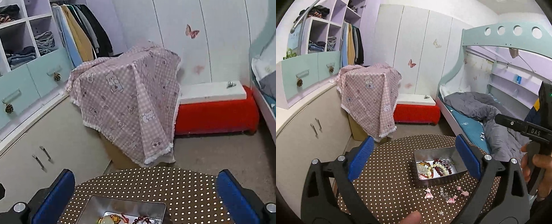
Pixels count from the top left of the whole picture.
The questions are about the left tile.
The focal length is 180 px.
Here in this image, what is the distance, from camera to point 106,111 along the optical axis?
1.119 m

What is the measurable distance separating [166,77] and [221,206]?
111.7 centimetres

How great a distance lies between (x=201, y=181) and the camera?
327 mm

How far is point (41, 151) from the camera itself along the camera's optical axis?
2.744ft

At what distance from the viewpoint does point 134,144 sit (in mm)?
1133

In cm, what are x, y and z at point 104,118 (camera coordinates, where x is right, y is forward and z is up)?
(-22.5, 116.0, -4.4)

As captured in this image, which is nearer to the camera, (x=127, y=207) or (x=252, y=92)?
(x=127, y=207)

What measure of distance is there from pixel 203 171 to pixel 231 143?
374 millimetres

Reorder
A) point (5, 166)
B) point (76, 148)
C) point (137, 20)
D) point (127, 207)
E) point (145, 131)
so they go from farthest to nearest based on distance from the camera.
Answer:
point (137, 20) > point (76, 148) > point (145, 131) > point (5, 166) > point (127, 207)

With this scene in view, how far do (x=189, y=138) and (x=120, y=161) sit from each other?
0.640 meters

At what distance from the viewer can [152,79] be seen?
1089 mm

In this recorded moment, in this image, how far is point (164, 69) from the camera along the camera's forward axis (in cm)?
126.5

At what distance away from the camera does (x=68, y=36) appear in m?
1.132

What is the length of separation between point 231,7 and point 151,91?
1025mm

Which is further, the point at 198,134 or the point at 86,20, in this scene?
the point at 198,134

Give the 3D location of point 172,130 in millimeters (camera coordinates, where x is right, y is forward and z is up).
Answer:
(269, 1351, -141)

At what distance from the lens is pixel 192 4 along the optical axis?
1.233 m
